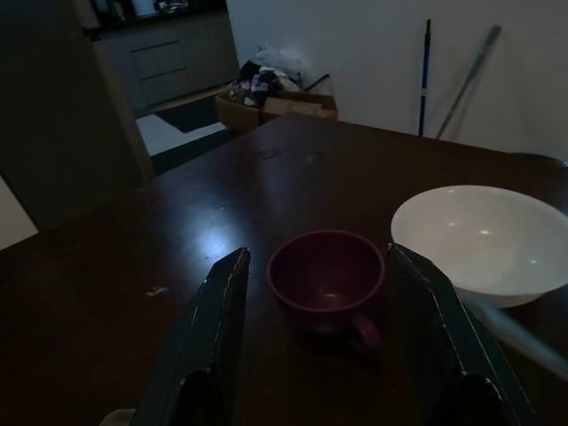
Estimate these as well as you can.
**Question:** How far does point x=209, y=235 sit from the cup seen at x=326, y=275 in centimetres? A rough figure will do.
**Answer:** 19 cm.

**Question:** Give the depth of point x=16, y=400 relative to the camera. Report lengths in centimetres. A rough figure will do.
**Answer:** 30 cm.

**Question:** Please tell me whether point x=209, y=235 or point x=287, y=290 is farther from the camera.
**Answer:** Point x=209, y=235.

